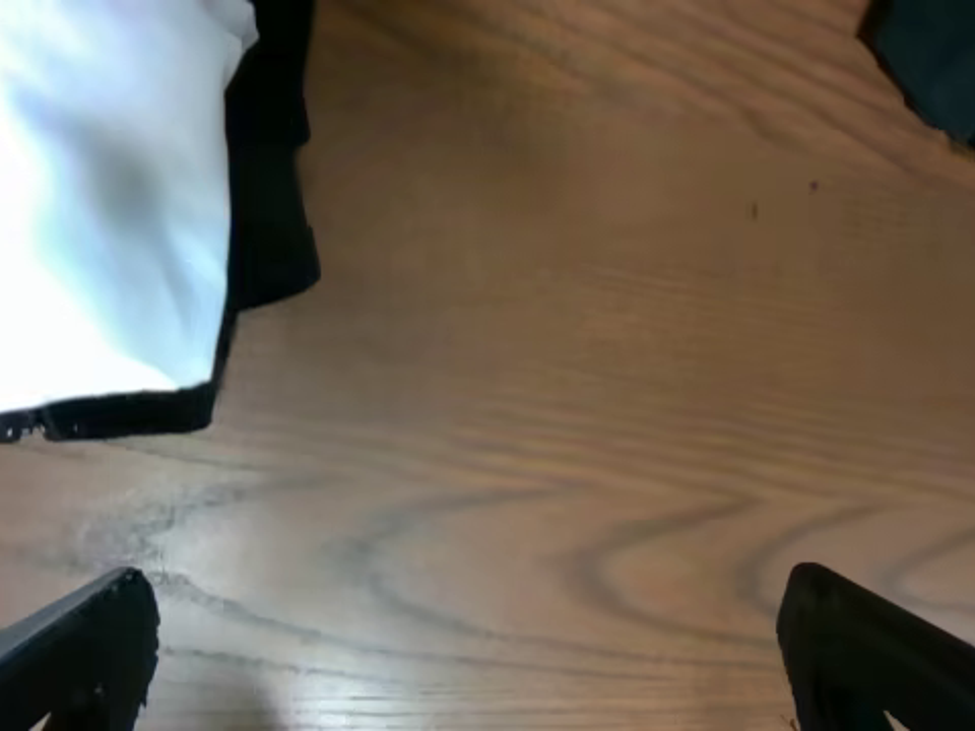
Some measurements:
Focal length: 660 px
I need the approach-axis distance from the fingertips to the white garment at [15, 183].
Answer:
~8.6 cm.
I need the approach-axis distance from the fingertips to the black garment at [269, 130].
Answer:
~14.0 cm.
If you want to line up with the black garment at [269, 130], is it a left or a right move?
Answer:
Left.
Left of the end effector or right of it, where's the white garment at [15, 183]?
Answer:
Left.
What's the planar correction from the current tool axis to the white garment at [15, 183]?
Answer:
Left: 10.3 cm, then up: 4.3 cm.
